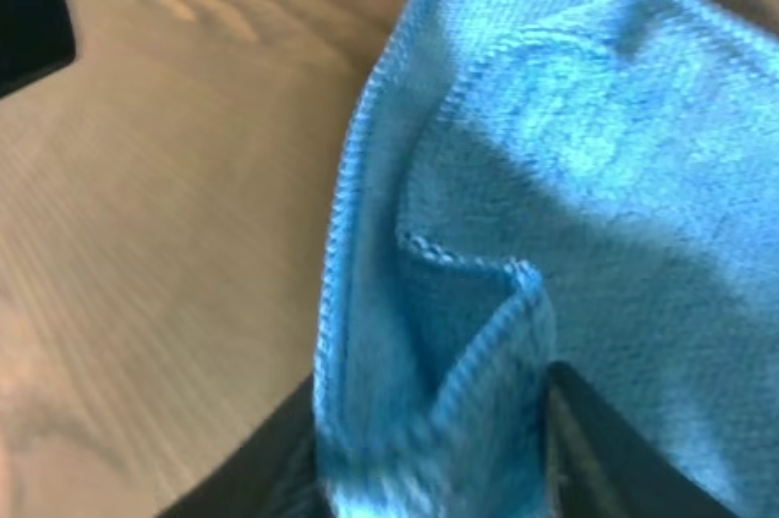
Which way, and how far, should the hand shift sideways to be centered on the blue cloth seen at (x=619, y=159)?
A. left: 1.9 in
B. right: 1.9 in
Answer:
B
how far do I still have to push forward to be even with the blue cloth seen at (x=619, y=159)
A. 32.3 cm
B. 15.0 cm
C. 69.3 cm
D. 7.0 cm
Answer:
D
